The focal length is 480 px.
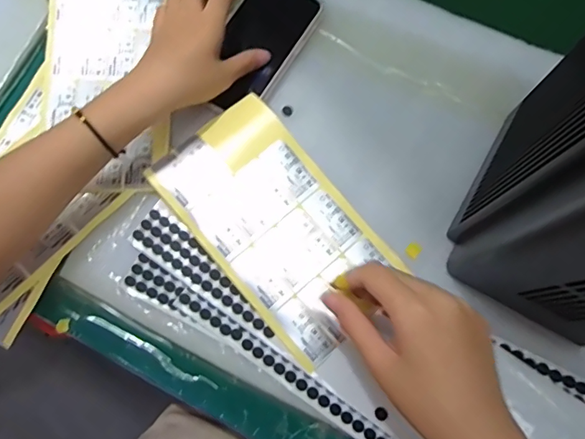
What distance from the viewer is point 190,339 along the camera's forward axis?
0.40m

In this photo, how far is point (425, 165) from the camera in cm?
44.1

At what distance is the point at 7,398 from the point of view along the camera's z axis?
3.262 feet

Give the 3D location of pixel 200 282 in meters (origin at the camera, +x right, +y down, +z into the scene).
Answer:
(-0.078, 0.054, 0.404)

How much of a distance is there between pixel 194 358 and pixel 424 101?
1.018ft

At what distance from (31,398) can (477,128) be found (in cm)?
102.3

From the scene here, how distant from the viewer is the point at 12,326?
401 mm

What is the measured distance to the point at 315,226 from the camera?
411 mm

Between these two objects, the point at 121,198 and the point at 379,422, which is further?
the point at 121,198

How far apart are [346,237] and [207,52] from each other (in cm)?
19.3

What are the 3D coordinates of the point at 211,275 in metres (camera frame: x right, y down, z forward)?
(-0.069, 0.047, 0.404)

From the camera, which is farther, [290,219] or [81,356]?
[81,356]

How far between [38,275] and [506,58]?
47.0 cm

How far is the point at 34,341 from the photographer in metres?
1.05

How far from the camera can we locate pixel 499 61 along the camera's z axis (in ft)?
1.51

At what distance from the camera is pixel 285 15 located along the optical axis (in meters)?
0.46

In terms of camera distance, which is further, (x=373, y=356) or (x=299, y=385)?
(x=299, y=385)

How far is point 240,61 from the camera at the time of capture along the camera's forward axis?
42.4 cm

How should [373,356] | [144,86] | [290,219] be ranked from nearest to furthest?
[373,356] < [144,86] < [290,219]

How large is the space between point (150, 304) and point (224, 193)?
0.374 ft

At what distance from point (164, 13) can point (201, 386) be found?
324 millimetres

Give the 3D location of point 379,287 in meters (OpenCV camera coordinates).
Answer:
(0.055, 0.043, 0.303)

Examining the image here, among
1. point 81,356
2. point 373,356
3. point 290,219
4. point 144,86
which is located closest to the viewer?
point 373,356
